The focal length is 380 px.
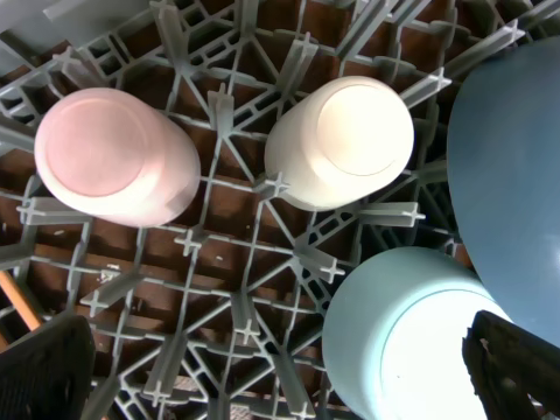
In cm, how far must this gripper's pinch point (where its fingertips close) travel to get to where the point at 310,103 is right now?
12.2

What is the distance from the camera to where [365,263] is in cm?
24.1

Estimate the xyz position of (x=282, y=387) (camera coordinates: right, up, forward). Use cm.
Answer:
(0.2, -10.6, 22.4)

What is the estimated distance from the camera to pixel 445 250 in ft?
0.929

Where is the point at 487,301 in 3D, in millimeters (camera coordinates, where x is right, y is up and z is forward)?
(110, -49, 202)

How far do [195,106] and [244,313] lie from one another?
0.482ft

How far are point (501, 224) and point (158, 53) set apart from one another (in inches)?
9.36

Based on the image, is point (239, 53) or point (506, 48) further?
point (239, 53)

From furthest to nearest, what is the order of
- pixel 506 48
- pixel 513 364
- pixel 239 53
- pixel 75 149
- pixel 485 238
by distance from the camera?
pixel 239 53 > pixel 506 48 > pixel 485 238 > pixel 75 149 > pixel 513 364

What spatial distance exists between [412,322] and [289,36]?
7.99 inches

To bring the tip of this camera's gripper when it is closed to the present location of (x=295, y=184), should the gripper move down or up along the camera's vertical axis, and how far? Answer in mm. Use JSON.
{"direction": "up", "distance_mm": 48}

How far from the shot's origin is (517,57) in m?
0.216

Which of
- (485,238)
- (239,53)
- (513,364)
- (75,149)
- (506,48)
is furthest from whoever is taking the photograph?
(239,53)

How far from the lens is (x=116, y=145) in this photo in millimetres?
165

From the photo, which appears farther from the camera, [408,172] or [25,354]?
[408,172]

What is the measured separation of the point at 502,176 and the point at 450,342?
8.9 cm

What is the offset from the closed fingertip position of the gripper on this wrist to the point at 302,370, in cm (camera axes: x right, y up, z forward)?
(1.9, -8.4, 18.5)

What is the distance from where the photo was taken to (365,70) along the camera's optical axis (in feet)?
0.919

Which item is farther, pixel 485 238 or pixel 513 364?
pixel 485 238

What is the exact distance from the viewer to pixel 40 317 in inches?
9.66

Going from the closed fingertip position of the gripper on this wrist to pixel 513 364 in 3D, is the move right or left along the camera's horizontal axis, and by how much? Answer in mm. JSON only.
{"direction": "right", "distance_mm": 47}

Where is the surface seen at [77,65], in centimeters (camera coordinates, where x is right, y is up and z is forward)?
(-10.4, 7.4, 19.1)

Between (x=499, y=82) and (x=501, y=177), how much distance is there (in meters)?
0.058

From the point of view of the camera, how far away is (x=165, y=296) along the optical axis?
10.73 inches

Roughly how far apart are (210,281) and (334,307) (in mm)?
93

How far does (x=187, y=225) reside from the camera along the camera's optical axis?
26.8 centimetres

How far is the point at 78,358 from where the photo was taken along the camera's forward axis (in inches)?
3.64
